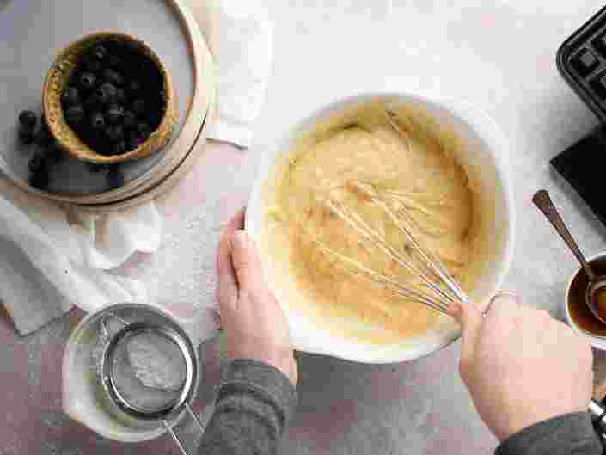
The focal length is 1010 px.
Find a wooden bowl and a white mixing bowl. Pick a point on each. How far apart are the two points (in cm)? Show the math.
Wooden bowl: at (57, 104), depth ~ 84.8 cm
White mixing bowl: at (493, 224), depth ~ 81.3 cm
Difference in the image plane ~ 37.5 cm
Depth difference = 84.8 - 81.3 = 3.5 cm
Straight-line distance = sqrt(difference in the image plane**2 + depth difference**2) = sqrt(37.5**2 + 3.5**2) = 37.7 cm
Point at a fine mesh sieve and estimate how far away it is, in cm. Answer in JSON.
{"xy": [143, 374], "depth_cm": 88.5}
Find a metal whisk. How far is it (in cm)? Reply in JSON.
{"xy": [435, 285], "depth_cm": 79.9}
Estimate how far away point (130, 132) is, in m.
0.854
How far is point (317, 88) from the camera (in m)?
0.914
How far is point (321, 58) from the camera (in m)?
0.916
